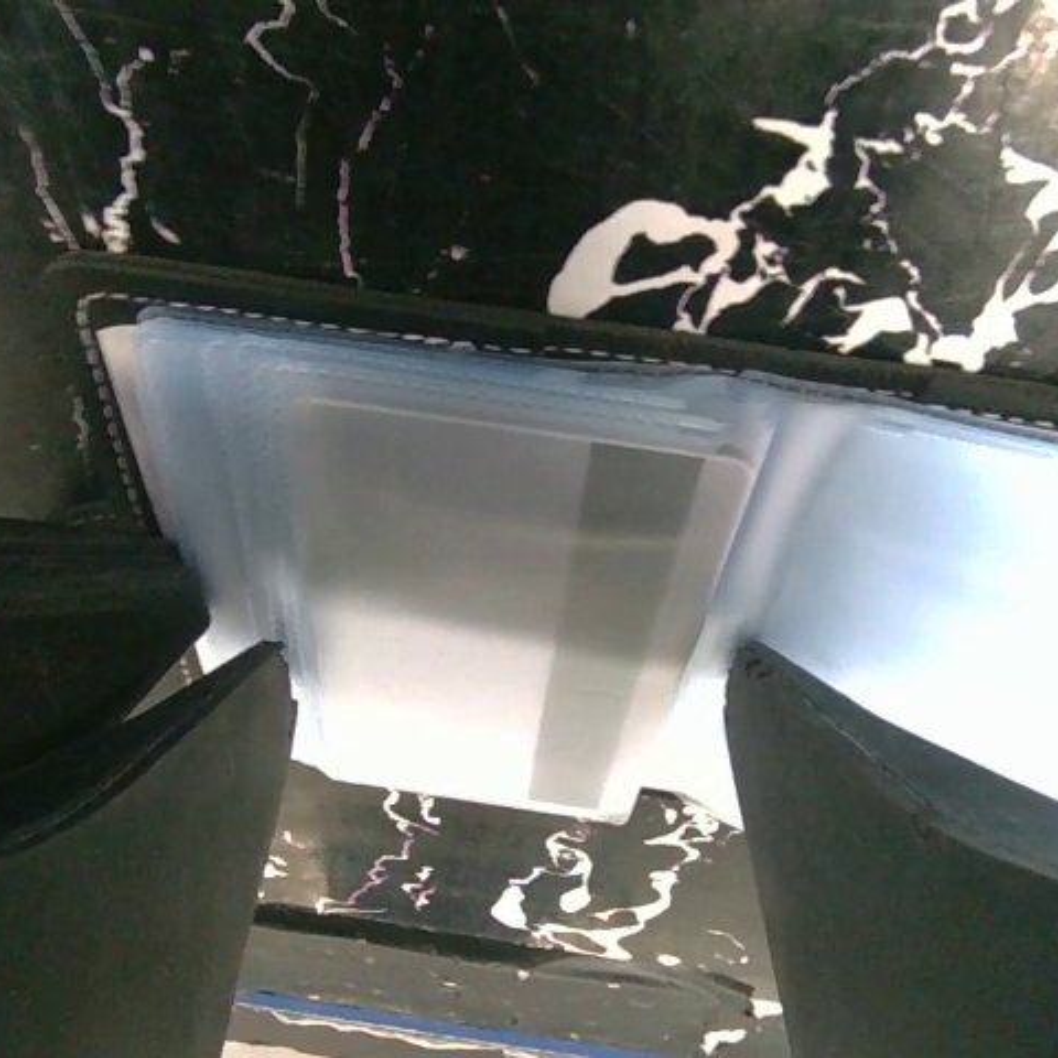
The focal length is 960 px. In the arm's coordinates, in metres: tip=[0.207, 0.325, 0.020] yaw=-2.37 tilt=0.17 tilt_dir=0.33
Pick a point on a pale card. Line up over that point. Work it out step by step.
Pale card: at (510, 596)
Where the gripper would land: (507, 661)
Error right in the picture ≈ 0.000 m
Error up in the picture ≈ 0.016 m
Picture right, in the arm's axes = (cos(yaw), sin(yaw)) = (cos(-2.37), sin(-2.37)) = (-0.717, -0.697)
Picture up, in the arm's axes = (-sin(yaw), cos(yaw)) = (0.697, -0.717)
Move = error right * picture right + error up * picture up = 0.000 * (-0.717, -0.697) + 0.016 * (0.697, -0.717) = (0.011, -0.011) m
Goal = tip + move = (0.207, 0.325) + (0.011, -0.011) = (0.218, 0.314) m
Distance to move = sqrt(0.011^2 + (-0.011)^2) = 0.016 m
Lined up to begin with (within 0.02 m)? 0.016 < 0.02, so yes
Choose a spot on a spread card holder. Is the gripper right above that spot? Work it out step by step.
Spread card holder: at (1039, 552)
Where the gripper would land: (507, 661)
Error right in the picture ≈ 0.068 m
Error up in the picture ≈ 0.033 m
Picture right, in the arm's axes = (cos(yaw), sin(yaw)) = (cos(-2.37), sin(-2.37)) = (-0.717, -0.697)
Picture up, in the arm's axes = (-sin(yaw), cos(yaw)) = (0.697, -0.717)
Move = error right * picture right + error up * picture up = 0.068 * (-0.717, -0.697) + 0.033 * (0.697, -0.717) = (-0.026, -0.071) m
Goal = tip + move = (0.207, 0.325) + (-0.026, -0.071) = (0.181, 0.254) m
Distance to move = sqrt((-0.026)^2 + (-0.071)^2) = 0.076 m
Lined up (within 0.02 m)? 0.076 >= 0.02, so no
